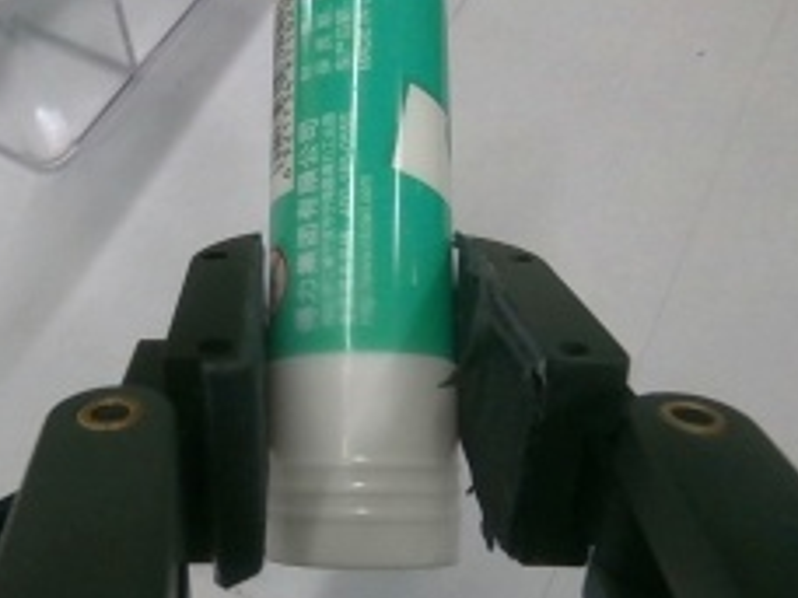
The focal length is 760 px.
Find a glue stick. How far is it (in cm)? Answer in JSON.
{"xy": [362, 498], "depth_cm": 8.4}
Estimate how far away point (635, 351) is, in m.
0.19
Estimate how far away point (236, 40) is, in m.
0.24
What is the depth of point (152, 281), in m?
0.20
